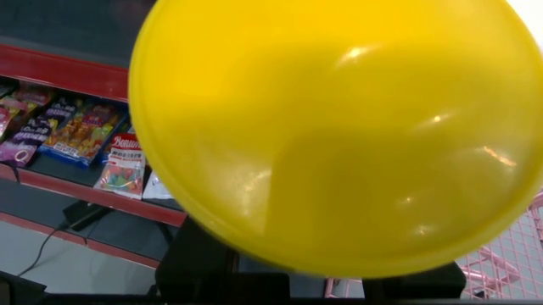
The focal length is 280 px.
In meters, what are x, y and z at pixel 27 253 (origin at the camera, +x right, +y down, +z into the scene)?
(-0.930, 0.389, 1.067)

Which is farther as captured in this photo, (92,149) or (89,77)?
(92,149)

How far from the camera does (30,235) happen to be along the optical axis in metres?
1.095

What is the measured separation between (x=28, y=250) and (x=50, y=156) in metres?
0.609

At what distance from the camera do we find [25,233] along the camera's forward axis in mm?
1100

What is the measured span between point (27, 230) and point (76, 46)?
1.151m

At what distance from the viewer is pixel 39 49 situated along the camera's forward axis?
1.097 feet

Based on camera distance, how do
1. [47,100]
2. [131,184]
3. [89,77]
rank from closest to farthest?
[89,77] → [131,184] → [47,100]

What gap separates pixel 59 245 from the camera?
3.561ft

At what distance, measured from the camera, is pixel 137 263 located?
1.031m

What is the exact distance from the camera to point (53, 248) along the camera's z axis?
3.540 ft

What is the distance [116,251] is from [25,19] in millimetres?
870

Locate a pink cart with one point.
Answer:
(509,271)

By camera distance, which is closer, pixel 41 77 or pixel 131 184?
pixel 41 77

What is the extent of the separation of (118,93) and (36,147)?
614mm

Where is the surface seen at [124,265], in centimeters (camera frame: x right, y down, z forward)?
(-54.8, 42.7, 104.5)

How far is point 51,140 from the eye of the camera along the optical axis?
0.742m

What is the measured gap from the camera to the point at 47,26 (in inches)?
14.28
